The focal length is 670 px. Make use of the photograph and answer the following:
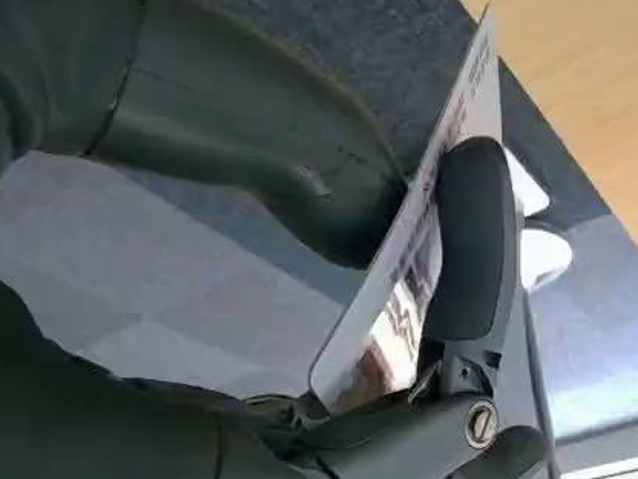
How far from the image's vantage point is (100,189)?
162.4cm

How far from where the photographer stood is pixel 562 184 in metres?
1.513

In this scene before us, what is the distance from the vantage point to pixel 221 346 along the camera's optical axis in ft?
7.445

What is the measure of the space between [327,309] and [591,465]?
192.5 centimetres

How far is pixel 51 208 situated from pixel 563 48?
156.2cm

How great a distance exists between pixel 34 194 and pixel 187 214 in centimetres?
33.4

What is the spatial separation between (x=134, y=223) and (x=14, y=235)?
0.305 m

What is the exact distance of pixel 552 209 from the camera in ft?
5.227

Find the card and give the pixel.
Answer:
(407, 270)

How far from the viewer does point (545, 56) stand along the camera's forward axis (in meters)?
0.314

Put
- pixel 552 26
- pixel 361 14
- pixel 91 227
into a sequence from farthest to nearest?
pixel 91 227 > pixel 361 14 > pixel 552 26

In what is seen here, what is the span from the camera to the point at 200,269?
1.895m

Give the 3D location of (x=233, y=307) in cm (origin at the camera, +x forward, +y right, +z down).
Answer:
(206.2, -24.5, 20.8)

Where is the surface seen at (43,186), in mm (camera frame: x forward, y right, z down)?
(1627, -608, -116)

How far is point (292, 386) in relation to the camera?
2.545 m

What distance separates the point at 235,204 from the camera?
65.05 inches

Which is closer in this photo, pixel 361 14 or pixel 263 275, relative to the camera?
pixel 361 14

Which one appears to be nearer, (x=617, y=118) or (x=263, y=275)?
(x=617, y=118)
